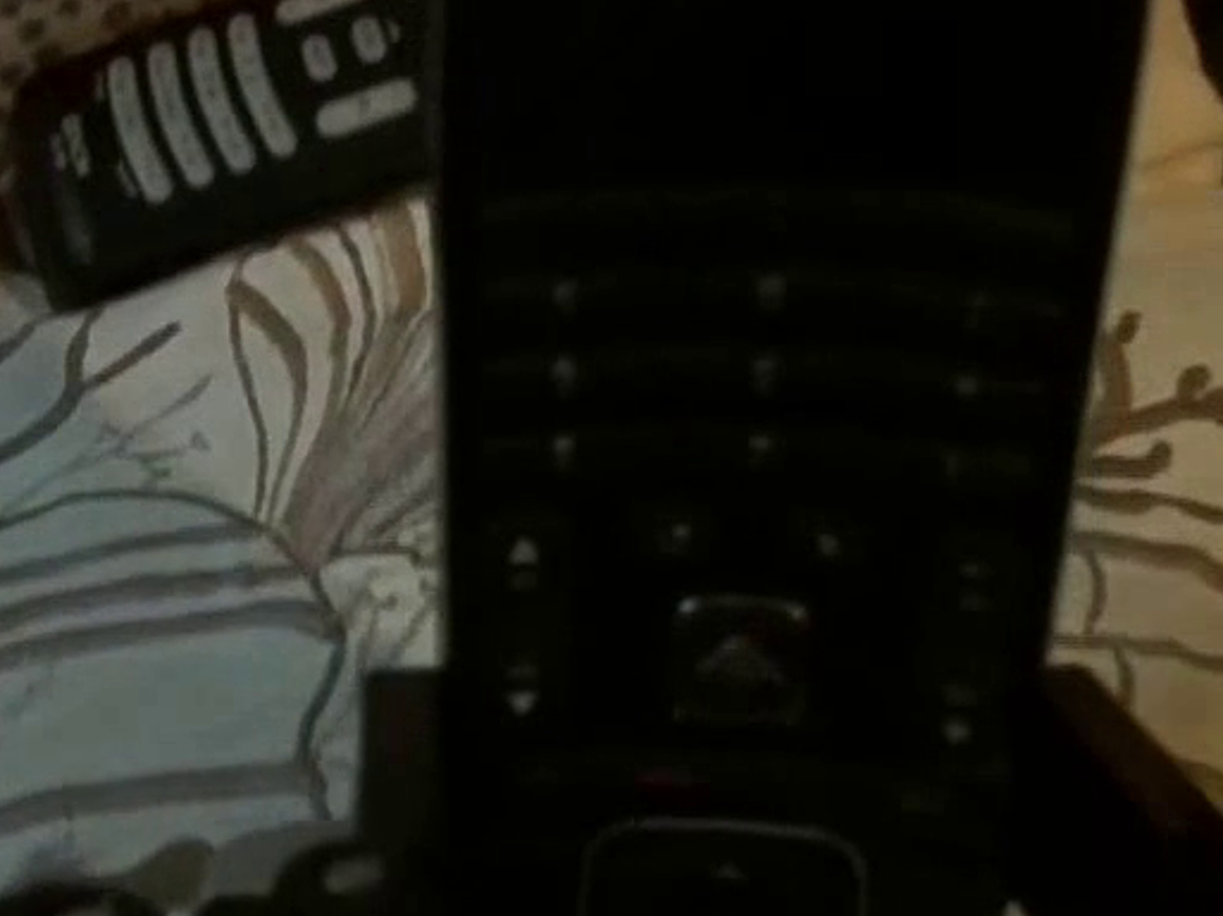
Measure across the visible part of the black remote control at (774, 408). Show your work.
Real size ≈ 5.2 cm
Opposite edges: (445, 392), (1079, 424)
Size in pixels = √((1079 - 445)² + (424 - 392)²) = 635 px
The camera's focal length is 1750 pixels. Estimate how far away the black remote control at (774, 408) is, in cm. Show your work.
Depth = focal length × real size / size in pixels = 1750 × 5.2 / 635 = 14.3 cm
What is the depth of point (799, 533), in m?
0.148
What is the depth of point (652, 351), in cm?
14.3
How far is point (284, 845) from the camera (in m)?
0.244
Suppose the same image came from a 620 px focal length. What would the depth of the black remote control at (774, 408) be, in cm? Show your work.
Depth = focal length × real size / size in pixels = 620 × 5.2 / 635 = 5.1 cm
